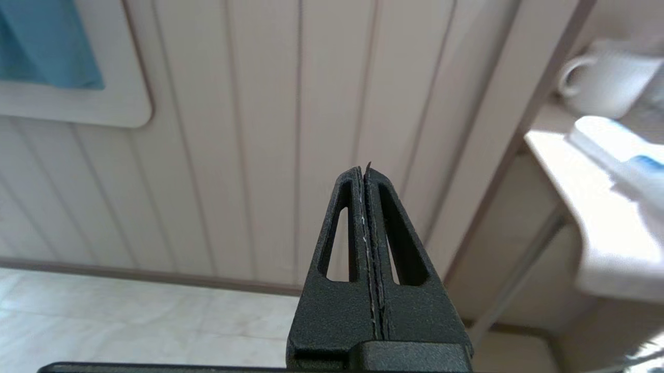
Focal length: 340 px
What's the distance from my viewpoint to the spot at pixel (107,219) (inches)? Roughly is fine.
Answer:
Its depth is about 34 inches.
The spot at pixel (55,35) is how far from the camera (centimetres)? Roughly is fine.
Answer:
Close to 54 centimetres.
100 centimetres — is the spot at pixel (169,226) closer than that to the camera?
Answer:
Yes
